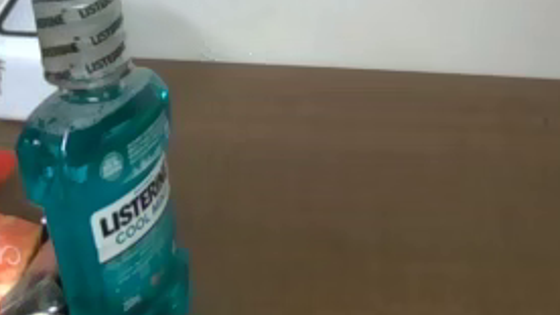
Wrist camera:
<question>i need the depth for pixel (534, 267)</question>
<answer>Approx. 37.6 cm.</answer>
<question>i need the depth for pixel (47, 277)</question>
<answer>Approx. 32.4 cm.</answer>
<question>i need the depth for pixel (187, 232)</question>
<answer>Approx. 40.9 cm.</answer>
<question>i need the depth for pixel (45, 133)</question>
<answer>Approx. 24.9 cm.</answer>
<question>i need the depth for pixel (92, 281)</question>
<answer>Approx. 28.0 cm.</answer>
